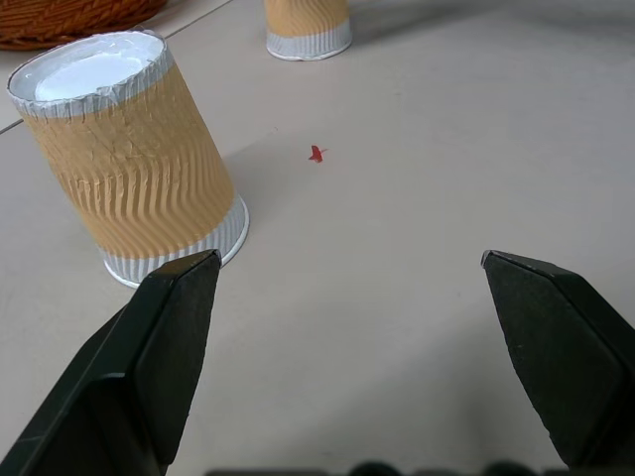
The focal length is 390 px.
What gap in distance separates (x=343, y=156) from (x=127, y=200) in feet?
0.377

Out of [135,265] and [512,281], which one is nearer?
[512,281]

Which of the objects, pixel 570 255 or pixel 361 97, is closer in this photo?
pixel 570 255

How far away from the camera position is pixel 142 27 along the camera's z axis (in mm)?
375

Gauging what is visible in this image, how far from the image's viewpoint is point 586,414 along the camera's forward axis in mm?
64

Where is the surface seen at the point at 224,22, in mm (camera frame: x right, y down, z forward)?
(-89, -207, 371)

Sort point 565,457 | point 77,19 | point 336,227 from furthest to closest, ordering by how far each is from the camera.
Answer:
point 77,19 > point 336,227 > point 565,457

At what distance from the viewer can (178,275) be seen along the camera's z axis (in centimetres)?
7.9

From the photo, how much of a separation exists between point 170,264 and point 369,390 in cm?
7.8

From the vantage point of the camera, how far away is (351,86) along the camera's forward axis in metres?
0.266

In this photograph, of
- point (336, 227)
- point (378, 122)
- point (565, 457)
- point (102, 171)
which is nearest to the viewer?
point (565, 457)

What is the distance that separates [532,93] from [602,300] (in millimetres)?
209

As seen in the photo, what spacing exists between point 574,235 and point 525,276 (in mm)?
102

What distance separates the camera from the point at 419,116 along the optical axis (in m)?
0.233

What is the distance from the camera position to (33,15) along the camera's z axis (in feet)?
1.037

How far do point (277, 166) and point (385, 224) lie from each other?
73 mm

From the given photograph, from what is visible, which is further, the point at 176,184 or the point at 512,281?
the point at 176,184

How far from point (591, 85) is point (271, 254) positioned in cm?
22.0

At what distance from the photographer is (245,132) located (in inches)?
9.53

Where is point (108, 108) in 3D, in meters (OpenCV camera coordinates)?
(-0.069, -0.043, 0.128)

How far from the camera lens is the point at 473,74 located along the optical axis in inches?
10.14

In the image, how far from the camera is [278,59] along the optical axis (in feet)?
1.007

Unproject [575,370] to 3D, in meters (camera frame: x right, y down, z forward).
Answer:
(0.045, 0.023, 0.067)
